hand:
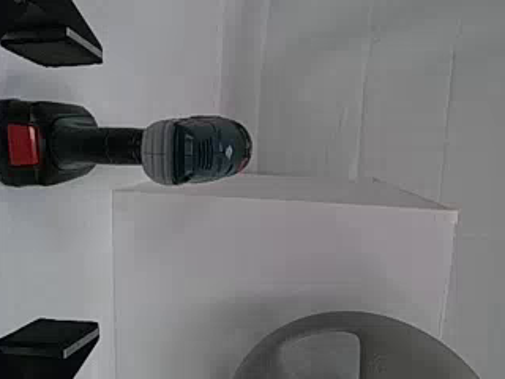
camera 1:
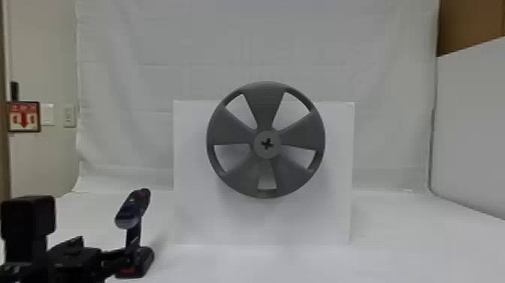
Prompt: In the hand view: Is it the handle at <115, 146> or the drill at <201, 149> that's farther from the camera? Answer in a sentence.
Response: My answer is the handle.

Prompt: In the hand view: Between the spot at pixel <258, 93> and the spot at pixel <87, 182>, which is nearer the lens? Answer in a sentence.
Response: That would be the spot at pixel <87, 182>.

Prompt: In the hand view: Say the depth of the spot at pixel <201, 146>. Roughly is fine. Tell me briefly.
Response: Approximately 22 centimeters.

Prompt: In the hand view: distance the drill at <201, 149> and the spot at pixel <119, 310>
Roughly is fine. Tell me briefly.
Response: Approximately 31 centimeters.

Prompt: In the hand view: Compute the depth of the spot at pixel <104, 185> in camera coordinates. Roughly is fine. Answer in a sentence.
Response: I'd estimate 40 centimeters.

